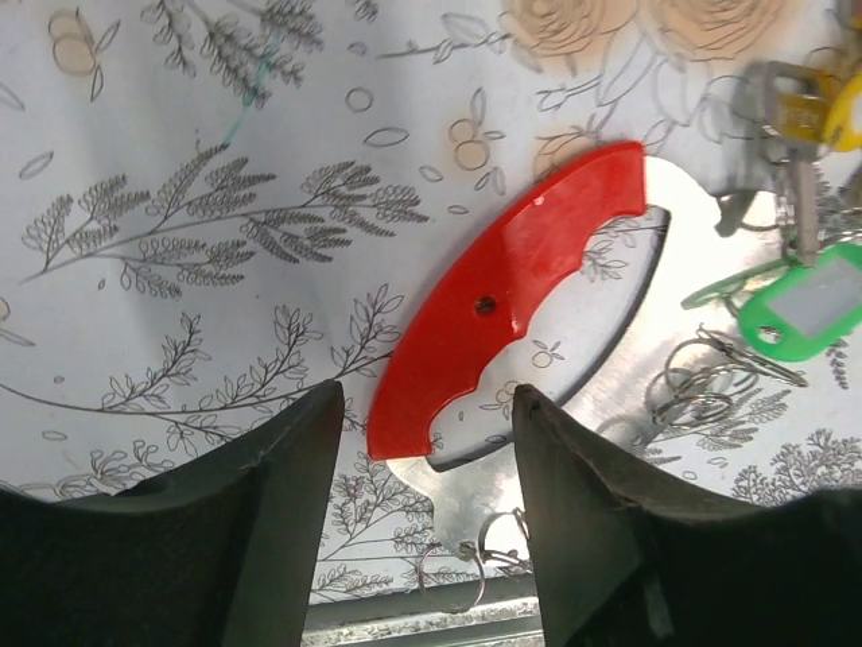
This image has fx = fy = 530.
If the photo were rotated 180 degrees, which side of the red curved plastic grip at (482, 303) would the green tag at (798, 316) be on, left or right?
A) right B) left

B

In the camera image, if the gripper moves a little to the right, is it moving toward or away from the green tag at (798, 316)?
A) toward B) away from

A

